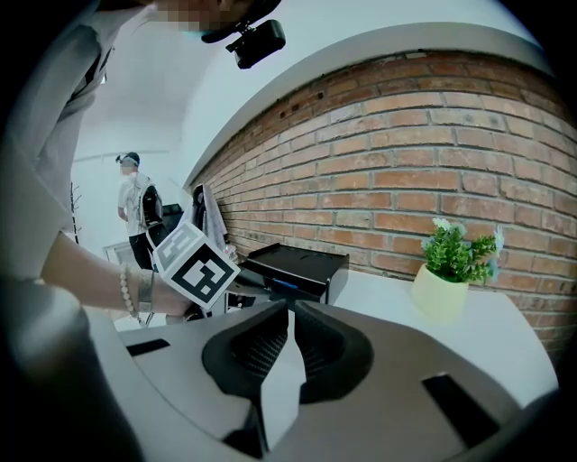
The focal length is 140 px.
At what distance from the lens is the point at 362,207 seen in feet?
1.250

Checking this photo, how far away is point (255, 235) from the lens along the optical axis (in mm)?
796

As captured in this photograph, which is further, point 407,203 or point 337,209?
point 337,209

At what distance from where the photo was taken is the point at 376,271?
1.243 ft

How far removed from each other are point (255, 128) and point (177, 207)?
220.0 cm

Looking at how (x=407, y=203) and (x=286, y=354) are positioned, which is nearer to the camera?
(x=286, y=354)

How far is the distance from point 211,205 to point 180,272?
95.6cm

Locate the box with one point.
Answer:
(302,260)

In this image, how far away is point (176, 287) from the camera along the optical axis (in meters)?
0.106

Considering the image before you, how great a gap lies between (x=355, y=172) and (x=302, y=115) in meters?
0.336

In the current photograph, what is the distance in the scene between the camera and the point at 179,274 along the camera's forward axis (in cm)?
11.1

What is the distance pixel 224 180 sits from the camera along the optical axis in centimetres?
98.7

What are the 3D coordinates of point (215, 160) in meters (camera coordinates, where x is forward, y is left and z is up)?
(1.066, 0.686, 0.651)

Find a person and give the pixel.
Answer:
(135, 204)

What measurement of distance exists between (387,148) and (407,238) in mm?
258

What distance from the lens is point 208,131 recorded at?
2.561 ft

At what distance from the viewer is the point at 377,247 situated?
0.370m

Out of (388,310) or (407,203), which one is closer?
(388,310)

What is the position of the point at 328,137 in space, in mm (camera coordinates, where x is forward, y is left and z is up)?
(407, -129, 324)
